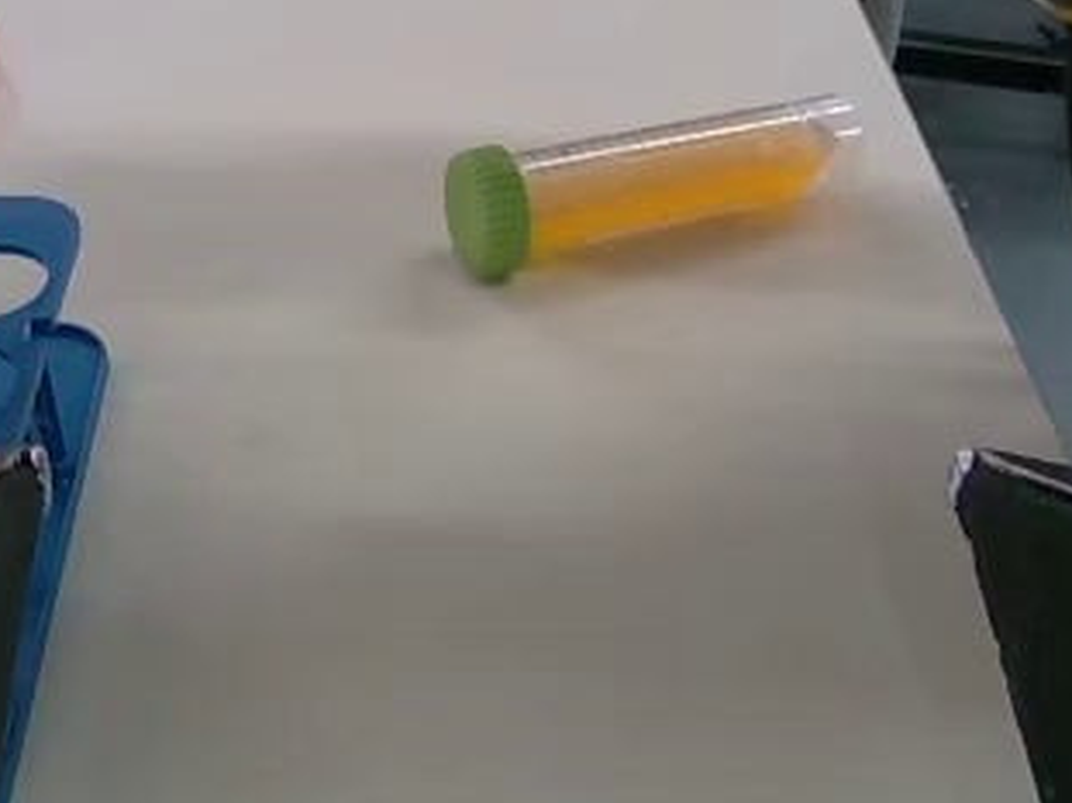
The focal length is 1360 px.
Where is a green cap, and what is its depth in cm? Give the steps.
Pixel: (487, 215)
Edges: (487, 146), (487, 280)
Apparent size = 280 - 146 = 134 px
True size ~ 3.6 cm
Depth = focal length * true size / apparent size = 1360 * 3.6 / 134 = 36.5 cm
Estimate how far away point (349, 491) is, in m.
0.31
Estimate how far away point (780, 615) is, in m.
0.28
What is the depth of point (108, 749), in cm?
26.2
